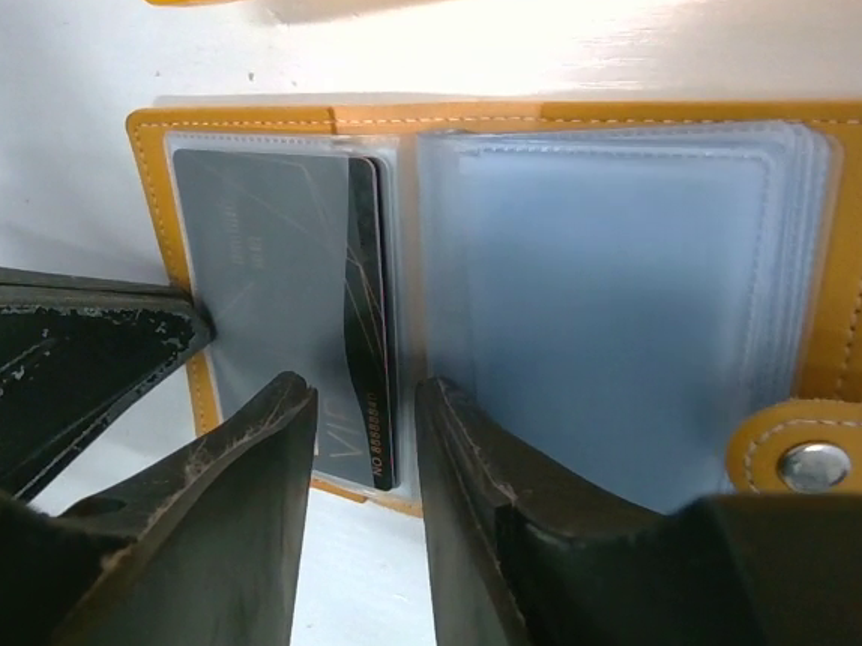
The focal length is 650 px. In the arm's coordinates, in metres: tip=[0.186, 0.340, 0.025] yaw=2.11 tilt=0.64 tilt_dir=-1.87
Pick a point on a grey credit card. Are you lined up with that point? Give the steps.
Grey credit card: pixel (281, 223)
Spot straight below the gripper: (377, 379)
Offset right in the image: about -0.026 m
Offset up in the image: about 0.034 m
Image right, in the arm's axes = (cos(yaw), sin(yaw)) = (cos(2.11), sin(2.11)) = (-0.513, 0.858)
Image up, in the arm's axes = (-sin(yaw), cos(yaw)) = (-0.858, -0.513)
Move = offset right * image right + offset up * image up = -0.026 * (-0.513, 0.858) + 0.034 * (-0.858, -0.513) = (-0.016, -0.040) m
Goal = tip + move = (0.186, 0.340) + (-0.016, -0.040) = (0.170, 0.300) m
Distance to move = sqrt((-0.016)^2 + (-0.040)^2) = 0.043 m
Lined up (within 0.02 m)? 0.043 >= 0.02, so no
